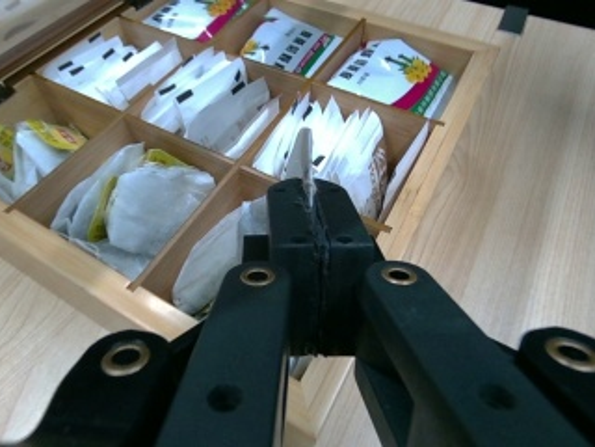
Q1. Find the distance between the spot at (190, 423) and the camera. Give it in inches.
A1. 2 in from the camera.

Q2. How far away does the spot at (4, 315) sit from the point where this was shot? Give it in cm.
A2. I'd say 21 cm.

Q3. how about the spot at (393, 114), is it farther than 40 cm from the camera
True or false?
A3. False.

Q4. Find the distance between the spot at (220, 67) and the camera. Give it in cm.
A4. I'd say 22 cm.

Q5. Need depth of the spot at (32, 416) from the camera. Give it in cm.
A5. About 18 cm.

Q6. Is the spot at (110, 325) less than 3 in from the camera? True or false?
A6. False.

